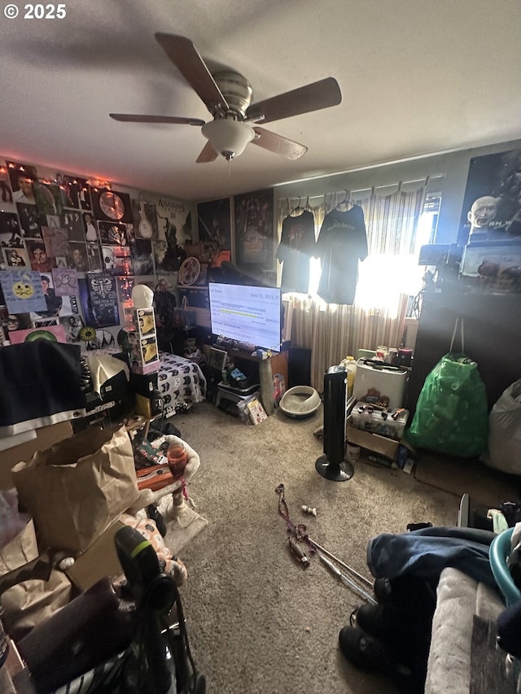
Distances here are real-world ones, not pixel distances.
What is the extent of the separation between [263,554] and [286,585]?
18 cm

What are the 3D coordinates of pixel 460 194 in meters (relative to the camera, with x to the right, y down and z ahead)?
(1.50, -1.14, 2.11)

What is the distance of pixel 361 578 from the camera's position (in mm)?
1357

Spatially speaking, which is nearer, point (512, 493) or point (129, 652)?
point (129, 652)

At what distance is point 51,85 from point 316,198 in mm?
2118

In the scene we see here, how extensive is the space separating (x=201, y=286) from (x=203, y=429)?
1.70 m

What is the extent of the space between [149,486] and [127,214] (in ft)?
9.20

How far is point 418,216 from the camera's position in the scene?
2273mm

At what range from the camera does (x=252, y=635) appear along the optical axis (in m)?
1.17

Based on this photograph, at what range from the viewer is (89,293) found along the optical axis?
9.34ft

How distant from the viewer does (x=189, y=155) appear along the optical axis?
2.08m

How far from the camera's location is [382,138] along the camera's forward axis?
183 centimetres

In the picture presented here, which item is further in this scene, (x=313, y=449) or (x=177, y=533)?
(x=313, y=449)

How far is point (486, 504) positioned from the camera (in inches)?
65.7

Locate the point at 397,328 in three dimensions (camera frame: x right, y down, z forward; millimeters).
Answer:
(1230, -168, 2533)

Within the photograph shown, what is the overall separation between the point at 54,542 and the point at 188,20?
1881 mm

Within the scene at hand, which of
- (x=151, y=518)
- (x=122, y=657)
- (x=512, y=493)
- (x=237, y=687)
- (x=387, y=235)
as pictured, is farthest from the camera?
(x=387, y=235)

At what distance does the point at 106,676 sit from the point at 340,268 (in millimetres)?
2701

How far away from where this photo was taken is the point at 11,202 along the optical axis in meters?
2.29

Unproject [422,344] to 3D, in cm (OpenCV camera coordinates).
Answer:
(119, -2, 207)

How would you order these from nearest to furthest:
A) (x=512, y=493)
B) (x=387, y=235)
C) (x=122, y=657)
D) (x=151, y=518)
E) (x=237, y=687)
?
(x=122, y=657) → (x=237, y=687) → (x=151, y=518) → (x=512, y=493) → (x=387, y=235)

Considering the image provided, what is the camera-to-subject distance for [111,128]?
166 cm

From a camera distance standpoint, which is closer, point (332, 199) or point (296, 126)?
point (296, 126)
